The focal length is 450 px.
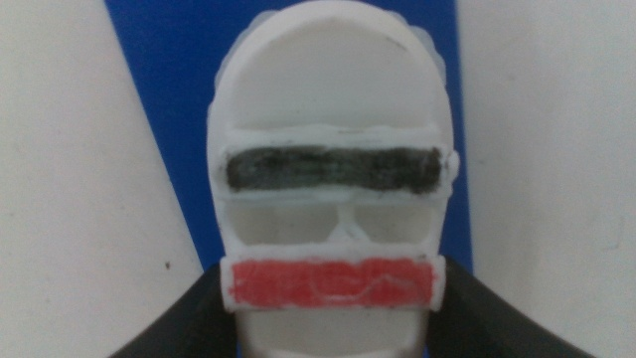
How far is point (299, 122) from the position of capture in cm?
9.0

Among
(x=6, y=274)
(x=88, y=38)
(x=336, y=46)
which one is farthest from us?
(x=6, y=274)

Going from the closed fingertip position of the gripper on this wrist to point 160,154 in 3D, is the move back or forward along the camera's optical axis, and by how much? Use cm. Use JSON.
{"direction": "forward", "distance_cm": 2.3}

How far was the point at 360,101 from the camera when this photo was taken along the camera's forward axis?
0.296 ft

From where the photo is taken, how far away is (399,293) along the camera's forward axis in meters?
0.092

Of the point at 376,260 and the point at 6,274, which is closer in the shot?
the point at 376,260

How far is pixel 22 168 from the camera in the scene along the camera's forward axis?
0.458ft

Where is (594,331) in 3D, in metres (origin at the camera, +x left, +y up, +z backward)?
(-0.118, -0.065, -0.192)

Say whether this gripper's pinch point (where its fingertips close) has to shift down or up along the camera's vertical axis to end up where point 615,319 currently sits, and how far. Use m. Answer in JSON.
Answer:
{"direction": "down", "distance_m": 0.029}

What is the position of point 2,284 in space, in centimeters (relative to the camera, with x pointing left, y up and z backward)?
(10.8, -3.6, -15.5)

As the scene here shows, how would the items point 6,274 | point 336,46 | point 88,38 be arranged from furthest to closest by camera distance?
point 6,274 → point 88,38 → point 336,46

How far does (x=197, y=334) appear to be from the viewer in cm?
8.7

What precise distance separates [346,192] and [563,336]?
0.506 ft

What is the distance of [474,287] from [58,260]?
0.134 m

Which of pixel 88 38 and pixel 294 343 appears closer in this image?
pixel 294 343

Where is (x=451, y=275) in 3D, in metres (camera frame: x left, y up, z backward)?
(-0.031, -0.022, -0.104)

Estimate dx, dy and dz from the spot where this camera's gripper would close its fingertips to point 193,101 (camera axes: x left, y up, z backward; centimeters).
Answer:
(4.2, 5.5, -1.8)

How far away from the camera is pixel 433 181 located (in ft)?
0.295

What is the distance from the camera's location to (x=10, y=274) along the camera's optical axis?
0.504 ft

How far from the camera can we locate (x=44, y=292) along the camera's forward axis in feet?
0.517

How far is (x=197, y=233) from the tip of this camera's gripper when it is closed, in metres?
0.059

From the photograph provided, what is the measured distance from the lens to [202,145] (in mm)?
143

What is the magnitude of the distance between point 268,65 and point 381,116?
0.081ft

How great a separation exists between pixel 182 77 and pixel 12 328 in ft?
0.369

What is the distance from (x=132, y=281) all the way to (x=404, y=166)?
0.116 meters

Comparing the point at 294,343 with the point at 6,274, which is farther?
the point at 6,274

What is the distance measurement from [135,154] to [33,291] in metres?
0.065
